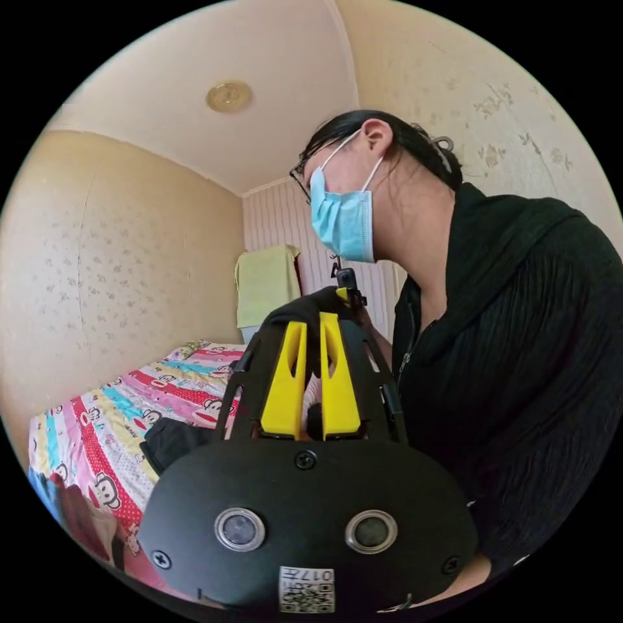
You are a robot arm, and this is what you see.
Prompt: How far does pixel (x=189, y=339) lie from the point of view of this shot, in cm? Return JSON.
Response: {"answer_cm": 195}

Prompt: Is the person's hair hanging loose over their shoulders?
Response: No, the hair is pulled back and held at the back of the head.

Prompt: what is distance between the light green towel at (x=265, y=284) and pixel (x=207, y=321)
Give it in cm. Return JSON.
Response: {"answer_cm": 100}

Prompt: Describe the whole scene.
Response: A person in a black top, glasses and a face mask leans beside a black gripper with yellow jaws in a small room. Behind them is a bed with a colorful cartoon-patterned cover and some dark cloth on it. The walls are pale with a faint floral pattern, and a round fixture is on the ceiling.

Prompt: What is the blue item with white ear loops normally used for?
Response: Covering the nose and mouth

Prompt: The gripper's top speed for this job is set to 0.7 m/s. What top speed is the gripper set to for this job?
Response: The gripper's top speed is set to 0.7 m/s.

